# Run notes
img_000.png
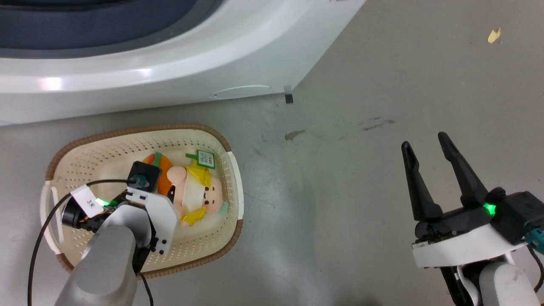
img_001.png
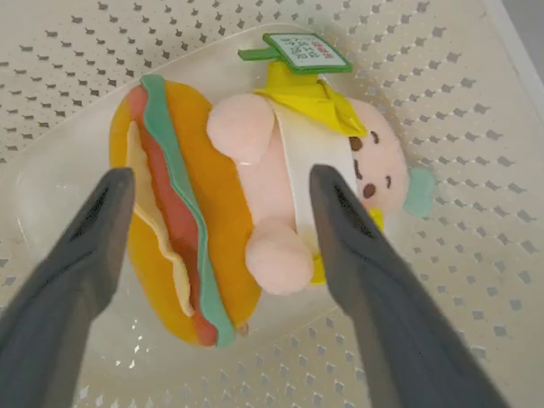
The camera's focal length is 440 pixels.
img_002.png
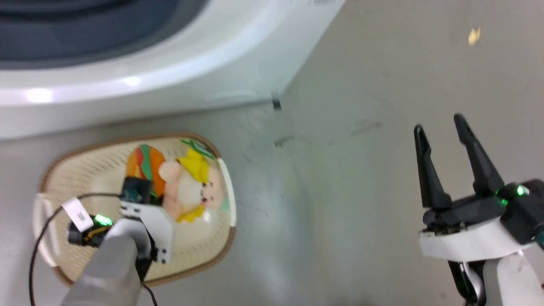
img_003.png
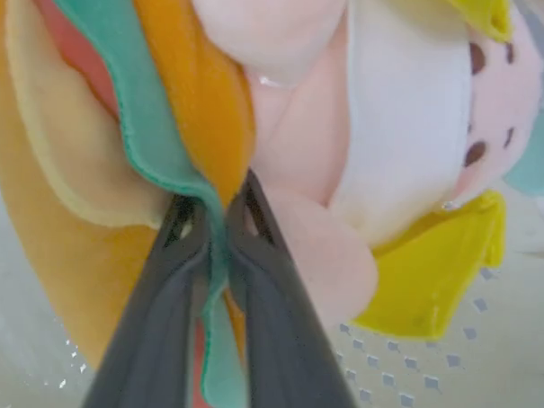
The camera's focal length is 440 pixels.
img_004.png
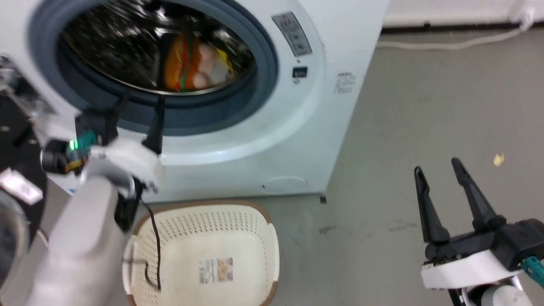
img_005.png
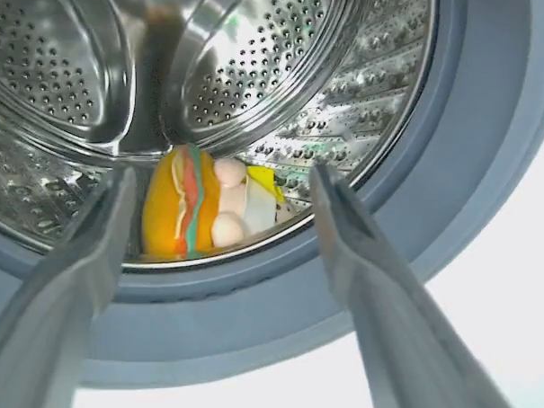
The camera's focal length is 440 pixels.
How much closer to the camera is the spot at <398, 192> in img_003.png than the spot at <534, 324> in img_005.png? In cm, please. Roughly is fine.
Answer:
21
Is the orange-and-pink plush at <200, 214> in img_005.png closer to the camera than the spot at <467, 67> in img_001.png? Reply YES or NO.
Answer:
NO
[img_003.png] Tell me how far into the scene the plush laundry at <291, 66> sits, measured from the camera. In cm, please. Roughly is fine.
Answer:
9
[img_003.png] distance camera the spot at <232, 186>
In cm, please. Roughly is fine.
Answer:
9
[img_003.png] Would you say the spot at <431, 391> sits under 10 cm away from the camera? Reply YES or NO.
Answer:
NO
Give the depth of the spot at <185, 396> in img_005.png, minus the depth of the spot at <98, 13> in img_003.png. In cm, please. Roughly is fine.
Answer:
22
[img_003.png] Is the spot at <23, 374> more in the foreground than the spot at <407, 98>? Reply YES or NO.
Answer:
NO
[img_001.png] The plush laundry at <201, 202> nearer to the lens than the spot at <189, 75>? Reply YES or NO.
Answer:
YES
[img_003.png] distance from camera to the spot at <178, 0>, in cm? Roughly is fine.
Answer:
8
